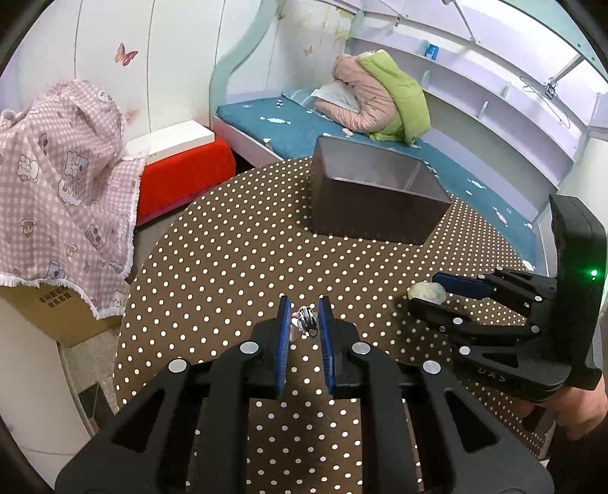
Prompt: How far is the red bench near column 182, row 179 located from the dotted table near column 236, row 266?
Response: 102.9 centimeters

Prompt: From the camera, how far is the dotted table near column 236, row 266?
Response: 19.4 centimeters

Prompt: Depth-wise, which is further back, pixel column 340, row 238 or pixel column 150, row 197?
Response: pixel column 150, row 197

Prompt: How much farther away does pixel column 459, row 138 sit than the red bench near column 182, row 179?
Response: 25.1 centimeters

Prompt: So how far away from us is pixel column 218, row 307 in this picture?
Response: 16.7 centimeters

Prompt: 200 centimeters — is pixel column 268, row 94 closer than that to the camera? Answer yes or no.
Response: yes

Prompt: depth of pixel column 440, row 154
Response: 136.2 centimeters

Prompt: What's the depth of pixel column 326, row 198 in this frame?
Response: 20.2 centimeters

